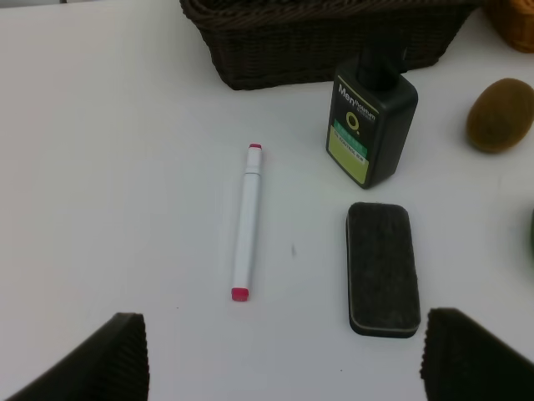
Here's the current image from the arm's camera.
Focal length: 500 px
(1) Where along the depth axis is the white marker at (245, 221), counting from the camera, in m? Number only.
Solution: 0.421
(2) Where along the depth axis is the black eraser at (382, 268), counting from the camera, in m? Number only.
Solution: 0.383
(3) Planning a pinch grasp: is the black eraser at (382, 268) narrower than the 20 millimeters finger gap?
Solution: no
